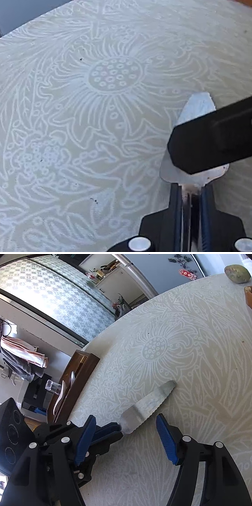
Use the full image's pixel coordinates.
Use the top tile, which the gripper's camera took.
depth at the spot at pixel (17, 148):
18.3 cm.
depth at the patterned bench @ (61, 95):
21.2 cm.
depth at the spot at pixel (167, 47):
23.2 cm.
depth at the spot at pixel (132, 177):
15.2 cm.
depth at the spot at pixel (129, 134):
17.3 cm.
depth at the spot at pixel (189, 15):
27.1 cm.
